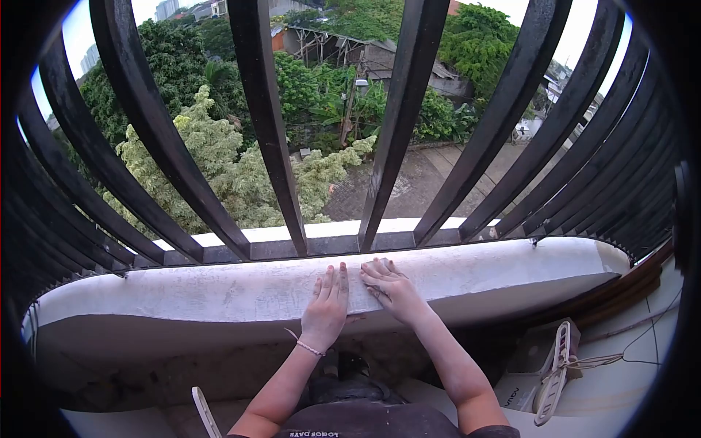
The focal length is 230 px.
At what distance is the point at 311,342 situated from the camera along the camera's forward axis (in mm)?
368

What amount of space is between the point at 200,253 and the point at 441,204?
453mm

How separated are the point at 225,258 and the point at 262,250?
8.1cm

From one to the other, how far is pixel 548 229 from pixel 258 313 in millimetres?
794

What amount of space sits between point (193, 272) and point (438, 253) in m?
0.60

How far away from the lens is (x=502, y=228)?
0.44 meters

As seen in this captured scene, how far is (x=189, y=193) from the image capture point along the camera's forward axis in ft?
0.66

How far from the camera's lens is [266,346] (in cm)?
171.7

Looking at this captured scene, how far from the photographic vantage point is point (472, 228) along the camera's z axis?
39.7 centimetres

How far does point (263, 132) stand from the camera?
159 mm

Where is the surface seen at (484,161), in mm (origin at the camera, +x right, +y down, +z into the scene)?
(154, -64, 212)

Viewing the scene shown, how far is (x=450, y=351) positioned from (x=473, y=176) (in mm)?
295

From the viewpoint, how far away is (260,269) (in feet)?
1.51

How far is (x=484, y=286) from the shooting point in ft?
1.51

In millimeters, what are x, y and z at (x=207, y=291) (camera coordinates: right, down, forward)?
(-313, 164, 414)

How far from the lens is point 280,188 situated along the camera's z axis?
22.1 centimetres

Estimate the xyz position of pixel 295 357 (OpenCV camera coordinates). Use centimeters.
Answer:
(-9.5, 25.6, 35.0)
